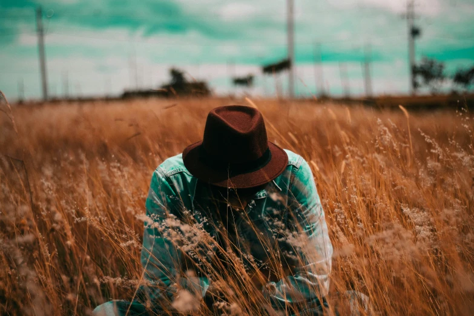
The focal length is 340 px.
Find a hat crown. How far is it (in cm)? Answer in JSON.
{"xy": [235, 134], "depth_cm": 88.4}
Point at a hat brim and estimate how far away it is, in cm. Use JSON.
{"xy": [233, 175], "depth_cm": 90.1}
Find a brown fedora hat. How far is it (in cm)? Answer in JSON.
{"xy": [235, 150], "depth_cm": 89.8}
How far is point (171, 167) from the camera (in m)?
1.010
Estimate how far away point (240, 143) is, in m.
0.889
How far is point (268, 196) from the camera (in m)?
1.012
